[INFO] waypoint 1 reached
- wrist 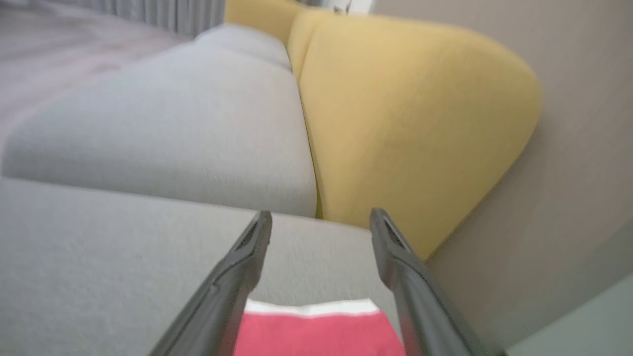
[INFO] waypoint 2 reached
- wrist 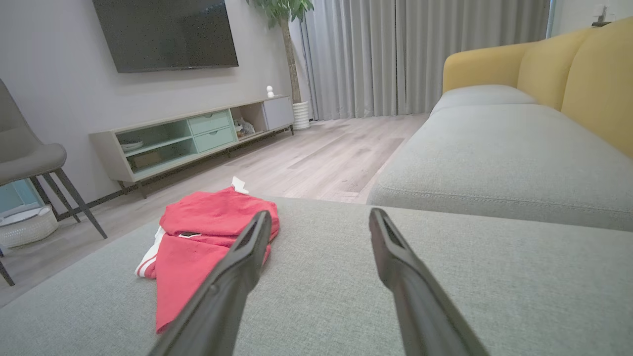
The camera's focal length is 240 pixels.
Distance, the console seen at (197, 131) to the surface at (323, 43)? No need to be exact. 2480 mm
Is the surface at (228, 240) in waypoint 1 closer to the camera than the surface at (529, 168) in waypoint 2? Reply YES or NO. YES
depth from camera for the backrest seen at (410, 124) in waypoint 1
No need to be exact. 401 mm
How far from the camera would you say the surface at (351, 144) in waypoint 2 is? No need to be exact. 2306 mm
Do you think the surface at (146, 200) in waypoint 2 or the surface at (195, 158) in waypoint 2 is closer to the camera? The surface at (146, 200) in waypoint 2
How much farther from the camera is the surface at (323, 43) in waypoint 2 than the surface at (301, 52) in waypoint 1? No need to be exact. 2141 mm
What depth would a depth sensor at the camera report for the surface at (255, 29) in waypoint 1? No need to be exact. 2147 mm
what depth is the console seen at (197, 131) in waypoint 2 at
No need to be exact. 2072 mm
